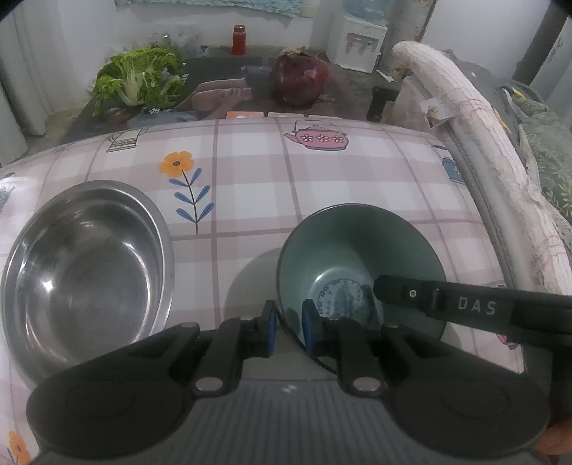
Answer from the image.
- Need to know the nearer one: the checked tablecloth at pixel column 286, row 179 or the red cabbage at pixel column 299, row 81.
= checked tablecloth
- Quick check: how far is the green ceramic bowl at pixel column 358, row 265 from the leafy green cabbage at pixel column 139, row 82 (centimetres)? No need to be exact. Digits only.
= 41
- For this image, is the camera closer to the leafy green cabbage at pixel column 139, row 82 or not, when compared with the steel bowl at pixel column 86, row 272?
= No
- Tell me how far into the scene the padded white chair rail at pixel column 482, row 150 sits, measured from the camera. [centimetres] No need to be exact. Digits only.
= 29
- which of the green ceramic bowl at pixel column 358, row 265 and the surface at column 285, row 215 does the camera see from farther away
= surface at column 285, row 215
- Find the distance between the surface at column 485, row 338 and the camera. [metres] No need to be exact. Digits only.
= 0.20
